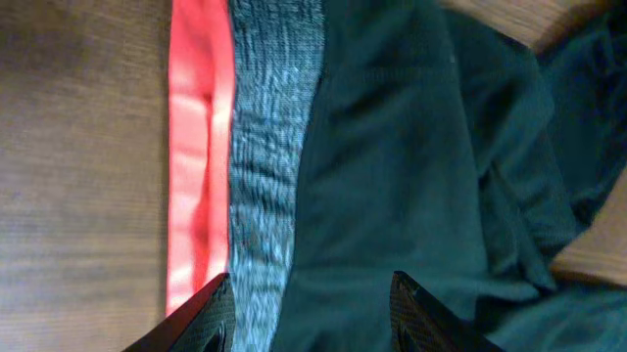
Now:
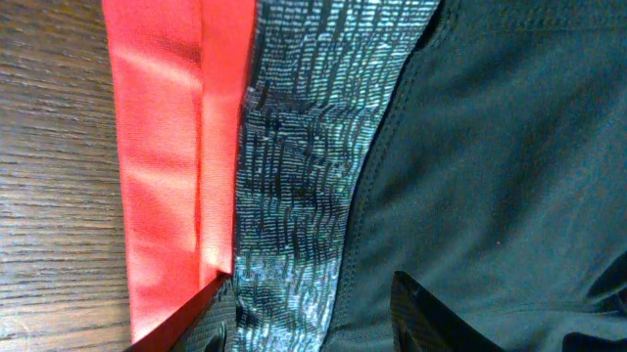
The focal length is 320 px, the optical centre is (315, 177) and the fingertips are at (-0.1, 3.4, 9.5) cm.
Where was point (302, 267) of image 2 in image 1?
[269, 218]
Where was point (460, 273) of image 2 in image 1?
[378, 235]
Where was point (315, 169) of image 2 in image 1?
[272, 157]
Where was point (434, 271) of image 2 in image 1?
[358, 232]
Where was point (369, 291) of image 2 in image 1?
[315, 241]
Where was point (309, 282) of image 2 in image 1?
[274, 229]
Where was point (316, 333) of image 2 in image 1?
[282, 269]
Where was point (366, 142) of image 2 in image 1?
[300, 141]
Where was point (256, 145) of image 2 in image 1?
[238, 142]
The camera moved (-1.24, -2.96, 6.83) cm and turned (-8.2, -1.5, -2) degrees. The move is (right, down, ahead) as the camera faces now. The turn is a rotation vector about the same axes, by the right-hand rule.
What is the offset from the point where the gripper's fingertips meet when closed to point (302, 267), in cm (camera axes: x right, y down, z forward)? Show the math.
In image 1: (269, 218)
Lens distortion: small
Corrected for the turn = (269, 218) rotated by (8.2, 1.5, 2) degrees = (277, 170)
Disparity in y = 170 - 267 = -97 px
Pixels from centre = 170 - 177 = -7 px
Depth = (focal length · move down - pixels from centre · move ahead) / disparity = (320 · (-2.96) - (-7) · 6.83) / (-97) = (-947.2 - (-47.81)) / (-97) = -899.39 / (-97) = 9.3 cm
Right of the camera = (x - centre x) · depth / focal length = (302 - 315) · 9.3 / 320 = -0.4 cm
Down from the camera = (y - centre y) · depth / focal length = (267 - 177) · 9.3 / 320 = 2.6 cm
From the fingertips = (right, down, depth) - fingertips = (-0.4, 2.6, 9.3) - (-0.1, 3.4, 9.5) = (-0.3, -0.8, -0.2) cm
Is that point where the fingertips would close? yes
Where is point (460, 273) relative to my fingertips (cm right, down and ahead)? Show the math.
In image 1: (378, 235)
Lens distortion: small
Corrected for the turn = (378, 235) rotated by (8.2, 1.5, 2) degrees = (384, 191)
Disparity in y = 191 - 273 = -82 px
Pixels from centre = 191 - 177 = 14 px
Depth = (focal length · move down - pixels from centre · move ahead) / disparity = (320 · (-2.96) - 14 · 6.83) / (-82) = (-947.2 - 95.62) / (-82) = -1042.82 / (-82) = 12.7 cm
Right of the camera = (x - centre x) · depth / focal length = (460 - 315) · 12.7 / 320 = 5.8 cm
Down from the camera = (y - centre y) · depth / focal length = (273 - 177) · 12.7 / 320 = 3.8 cm
From the fingertips = (right, down, depth) - fingertips = (5.8, 3.8, 12.7) - (-0.1, 3.4, 9.5) = (5.9, 0.4, 3.2) cm
Is that point where the fingertips would close? no
